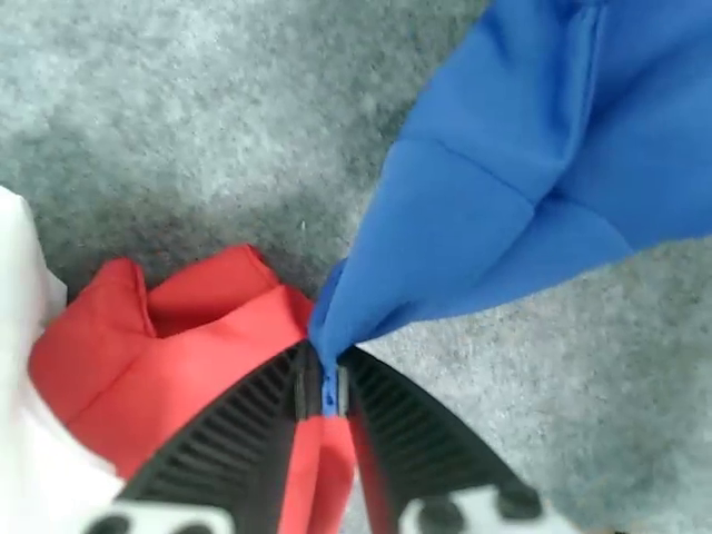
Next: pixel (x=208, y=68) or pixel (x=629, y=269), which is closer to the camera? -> pixel (x=208, y=68)
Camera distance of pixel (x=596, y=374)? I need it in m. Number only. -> 0.197
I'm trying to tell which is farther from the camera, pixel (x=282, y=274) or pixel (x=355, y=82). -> pixel (x=282, y=274)
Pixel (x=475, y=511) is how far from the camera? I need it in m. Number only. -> 0.074
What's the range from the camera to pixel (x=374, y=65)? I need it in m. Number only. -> 0.150
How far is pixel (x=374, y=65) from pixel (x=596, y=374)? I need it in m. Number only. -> 0.143
